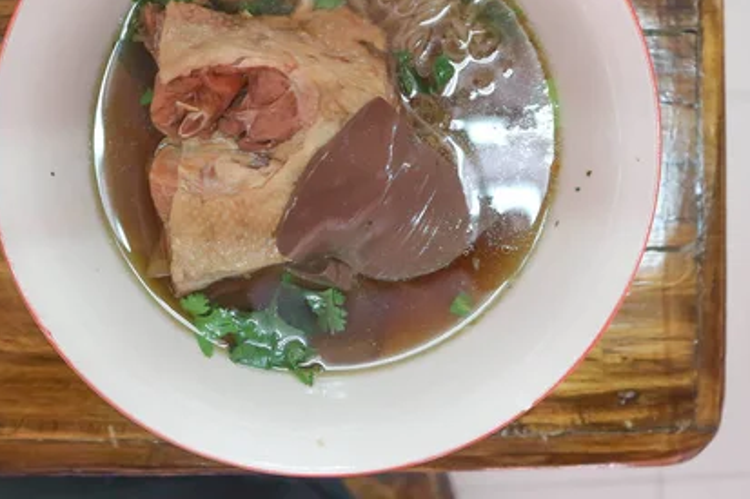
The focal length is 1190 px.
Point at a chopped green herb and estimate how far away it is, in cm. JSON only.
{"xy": [251, 336], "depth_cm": 37.1}
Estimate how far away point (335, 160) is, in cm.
35.6
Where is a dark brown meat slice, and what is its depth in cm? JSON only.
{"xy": [376, 202], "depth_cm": 35.8}
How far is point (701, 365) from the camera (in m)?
0.366
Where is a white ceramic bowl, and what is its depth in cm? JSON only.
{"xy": [124, 309], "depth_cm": 35.1}
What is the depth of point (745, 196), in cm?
47.1
